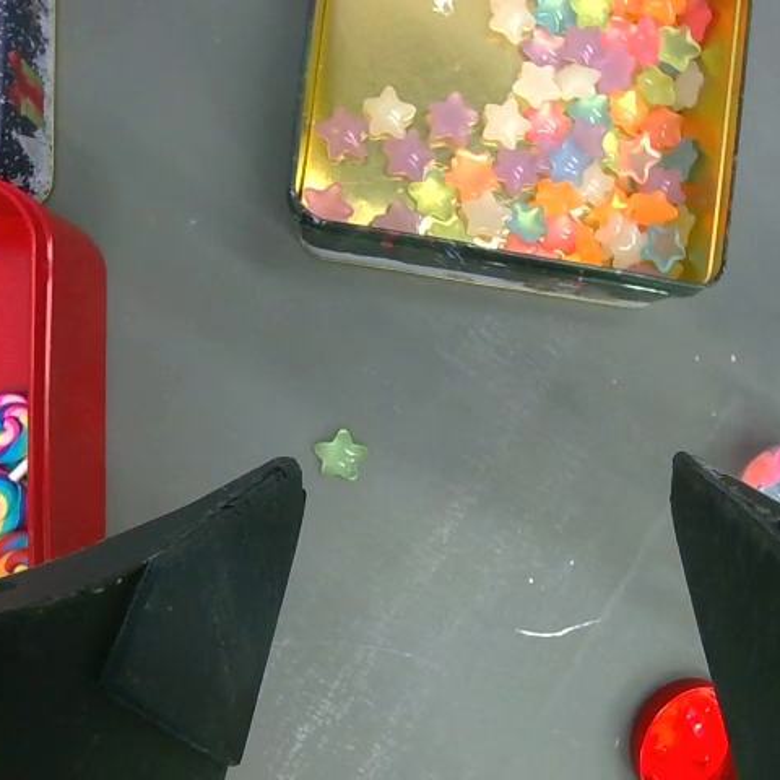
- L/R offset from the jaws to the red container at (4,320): left 18.3 centimetres
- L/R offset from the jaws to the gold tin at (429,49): left 2.5 centimetres
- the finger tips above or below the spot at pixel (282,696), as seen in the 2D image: above
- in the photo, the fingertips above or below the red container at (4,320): below
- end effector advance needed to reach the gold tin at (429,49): 20.9 centimetres
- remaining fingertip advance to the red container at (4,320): 9.1 centimetres
